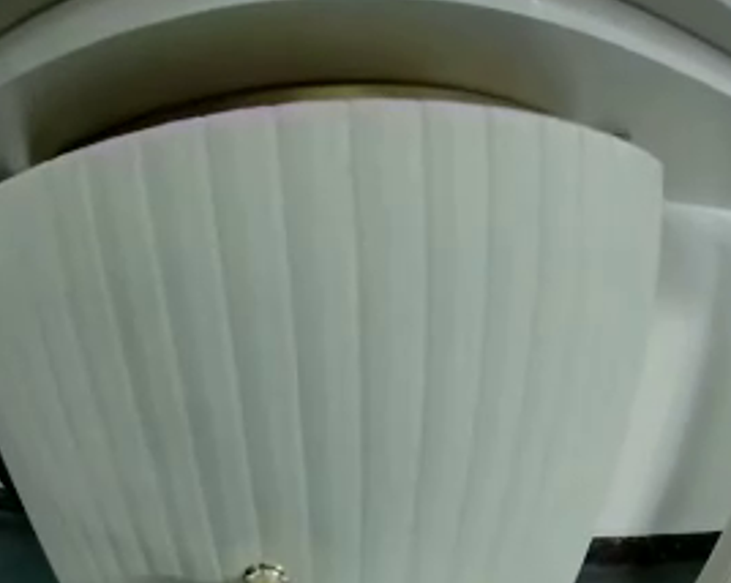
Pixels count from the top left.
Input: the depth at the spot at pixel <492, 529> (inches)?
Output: About 4.2 inches
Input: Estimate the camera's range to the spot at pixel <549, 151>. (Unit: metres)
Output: About 0.101 metres
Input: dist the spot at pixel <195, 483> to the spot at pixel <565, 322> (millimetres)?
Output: About 107 millimetres
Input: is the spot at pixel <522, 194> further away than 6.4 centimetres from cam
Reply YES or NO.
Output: YES
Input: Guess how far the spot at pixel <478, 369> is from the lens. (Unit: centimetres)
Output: About 10.2 centimetres
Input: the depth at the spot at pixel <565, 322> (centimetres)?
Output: About 10.9 centimetres
